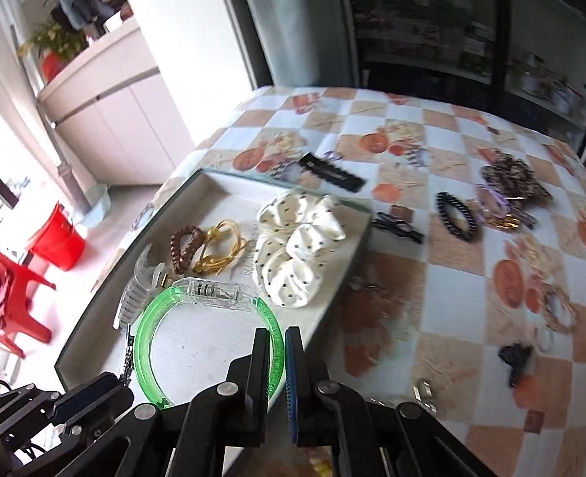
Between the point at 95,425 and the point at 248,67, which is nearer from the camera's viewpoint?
the point at 95,425

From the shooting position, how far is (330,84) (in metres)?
0.549

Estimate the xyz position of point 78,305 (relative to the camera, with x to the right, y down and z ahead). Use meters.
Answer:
(-1.051, 0.299, 0.974)

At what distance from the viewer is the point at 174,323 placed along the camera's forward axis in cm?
21.6

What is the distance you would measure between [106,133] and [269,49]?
3.290 ft

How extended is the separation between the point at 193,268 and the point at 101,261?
4.067 ft

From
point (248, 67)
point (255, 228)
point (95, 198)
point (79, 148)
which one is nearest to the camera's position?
point (255, 228)

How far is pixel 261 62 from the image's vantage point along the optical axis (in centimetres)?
51.7

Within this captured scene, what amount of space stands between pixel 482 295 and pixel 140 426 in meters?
0.258

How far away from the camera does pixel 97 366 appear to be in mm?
199

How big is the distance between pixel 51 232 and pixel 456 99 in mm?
1853

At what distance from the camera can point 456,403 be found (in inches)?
5.75

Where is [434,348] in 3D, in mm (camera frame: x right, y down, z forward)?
(114, 83, 178)

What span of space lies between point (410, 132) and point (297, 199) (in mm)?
256

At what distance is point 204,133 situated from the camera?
734mm

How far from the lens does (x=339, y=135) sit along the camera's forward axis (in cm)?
36.8

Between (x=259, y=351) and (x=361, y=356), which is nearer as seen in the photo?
(x=259, y=351)

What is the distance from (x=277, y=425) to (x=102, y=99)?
1.276 m

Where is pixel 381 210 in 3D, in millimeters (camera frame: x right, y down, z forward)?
(92, -31, 269)

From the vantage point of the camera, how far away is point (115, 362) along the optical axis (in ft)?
0.659

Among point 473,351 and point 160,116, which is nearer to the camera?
point 473,351

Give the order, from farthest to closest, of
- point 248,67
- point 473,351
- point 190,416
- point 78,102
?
1. point 78,102
2. point 248,67
3. point 473,351
4. point 190,416

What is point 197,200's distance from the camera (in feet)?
1.011
